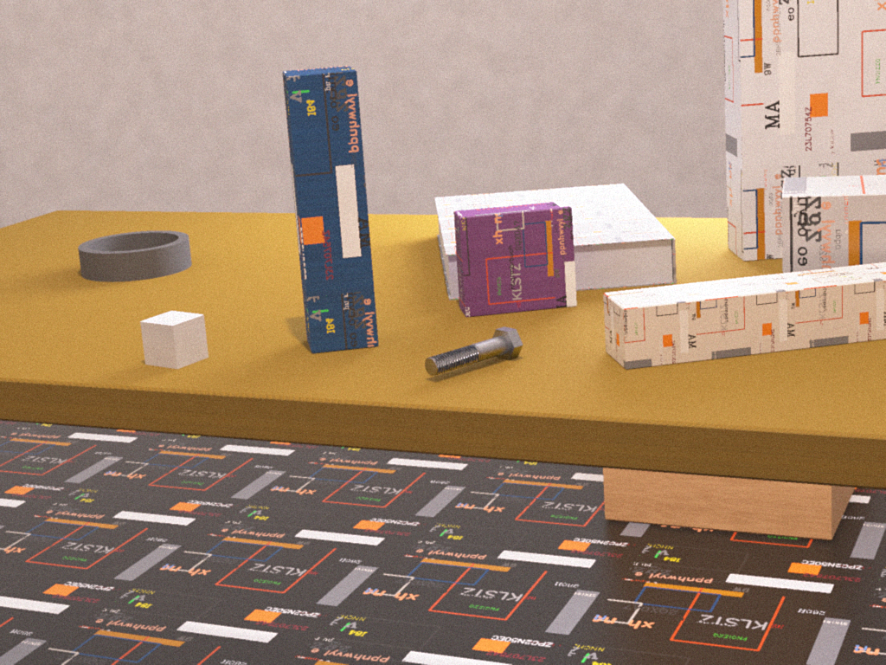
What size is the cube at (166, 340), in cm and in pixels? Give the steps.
Actual size ≈ 4.1 cm
Opposite edges: (142, 343), (205, 336)
Apparent size = √((205 - 142)² + (343 - 336)²) = 63 px
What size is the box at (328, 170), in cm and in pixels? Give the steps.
Actual size ≈ 18.3 cm
Opposite edges: (319, 68), (344, 349)
Apparent size = √((344 - 319)² + (349 - 68)²) = 282 px
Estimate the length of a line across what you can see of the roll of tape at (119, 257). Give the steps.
Actual size ≈ 9.1 cm
Opposite edges: (79, 262), (189, 250)
Apparent size = √((189 - 79)² + (262 - 250)²) = 111 px
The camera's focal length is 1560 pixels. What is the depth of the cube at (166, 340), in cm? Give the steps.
Depth = focal length × actual size / apparent size = 1560 × 4.1 / 63 = 101.5 cm
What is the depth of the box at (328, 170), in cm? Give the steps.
Depth = focal length × actual size / apparent size = 1560 × 18.3 / 282 = 101.2 cm
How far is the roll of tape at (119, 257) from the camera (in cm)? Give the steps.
Depth = focal length × actual size / apparent size = 1560 × 9.1 / 111 = 127.9 cm
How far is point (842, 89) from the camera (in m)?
1.170
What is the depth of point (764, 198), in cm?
118.7
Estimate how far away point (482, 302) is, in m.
1.087
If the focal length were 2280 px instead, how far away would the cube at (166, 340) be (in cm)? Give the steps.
Depth = focal length × actual size / apparent size = 2280 × 4.1 / 63 = 148.4 cm
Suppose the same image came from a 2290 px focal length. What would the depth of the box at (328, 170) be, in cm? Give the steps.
Depth = focal length × actual size / apparent size = 2290 × 18.3 / 282 = 148.6 cm
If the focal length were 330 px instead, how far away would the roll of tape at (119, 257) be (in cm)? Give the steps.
Depth = focal length × actual size / apparent size = 330 × 9.1 / 111 = 27.1 cm
